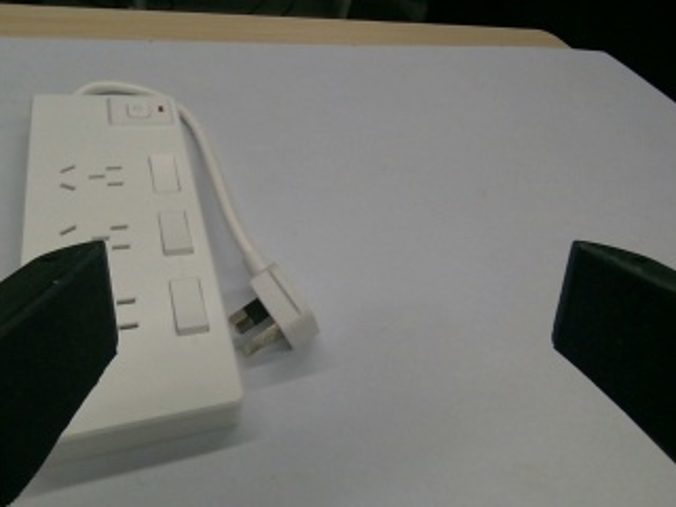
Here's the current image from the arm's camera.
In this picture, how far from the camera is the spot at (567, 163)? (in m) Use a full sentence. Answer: The spot at (567, 163) has a depth from the camera of 0.423 m.
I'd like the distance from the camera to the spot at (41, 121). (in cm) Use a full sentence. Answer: The spot at (41, 121) sits 25.2 cm from the camera.
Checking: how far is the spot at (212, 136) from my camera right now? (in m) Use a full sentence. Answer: From where the picture was taken, the spot at (212, 136) is about 0.320 m away.
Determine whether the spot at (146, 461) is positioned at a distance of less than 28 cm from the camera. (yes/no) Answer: Yes.
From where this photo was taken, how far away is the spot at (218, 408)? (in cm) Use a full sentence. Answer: In this image, the depth of the spot at (218, 408) is roughly 18.2 cm.
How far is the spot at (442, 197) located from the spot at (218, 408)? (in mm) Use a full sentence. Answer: Going straight from the spot at (442, 197) to the spot at (218, 408) covers 229 mm.
